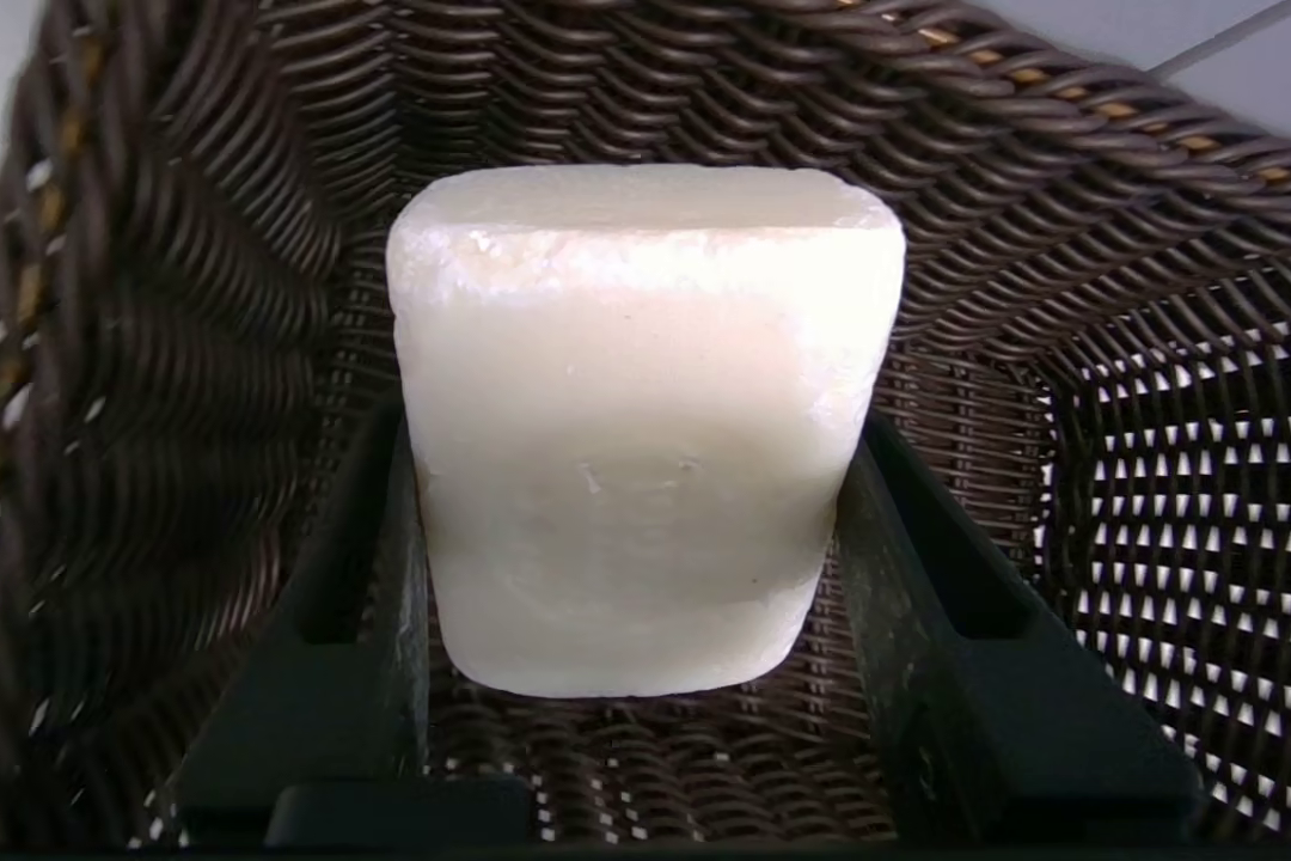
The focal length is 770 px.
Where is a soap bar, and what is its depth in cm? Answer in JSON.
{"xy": [646, 306], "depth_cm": 9.5}
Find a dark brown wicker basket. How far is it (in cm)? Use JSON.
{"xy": [167, 366], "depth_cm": 13.4}
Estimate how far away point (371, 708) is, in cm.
7.6
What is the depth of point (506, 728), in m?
0.199
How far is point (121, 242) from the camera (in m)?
0.113
